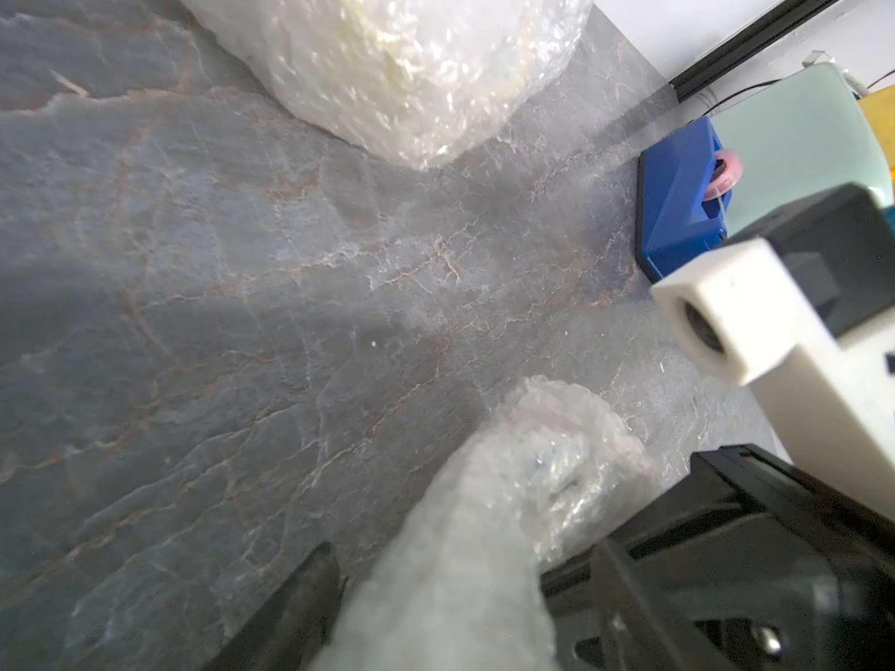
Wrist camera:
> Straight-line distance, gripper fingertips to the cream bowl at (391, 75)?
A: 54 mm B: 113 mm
B
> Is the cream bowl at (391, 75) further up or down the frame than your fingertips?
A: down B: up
B
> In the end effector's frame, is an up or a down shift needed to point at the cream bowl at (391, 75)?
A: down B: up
B
